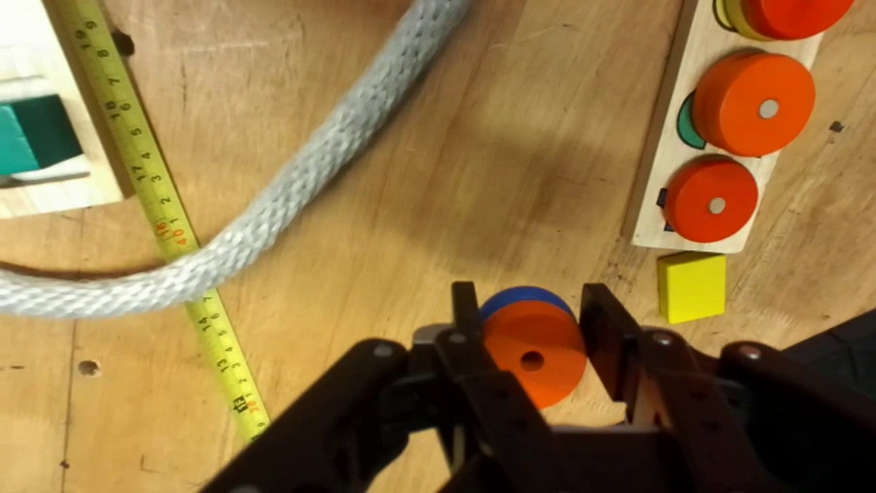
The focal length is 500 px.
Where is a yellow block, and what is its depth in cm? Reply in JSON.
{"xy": [693, 288], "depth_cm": 24.2}
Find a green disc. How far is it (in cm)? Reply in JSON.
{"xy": [690, 124], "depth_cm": 20.7}
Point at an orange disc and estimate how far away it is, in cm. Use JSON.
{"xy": [534, 363], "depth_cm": 16.5}
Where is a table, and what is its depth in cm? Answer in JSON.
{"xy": [411, 268], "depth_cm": 24.2}
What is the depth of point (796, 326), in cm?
26.9
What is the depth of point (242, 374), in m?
0.261
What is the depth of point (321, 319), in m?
0.251
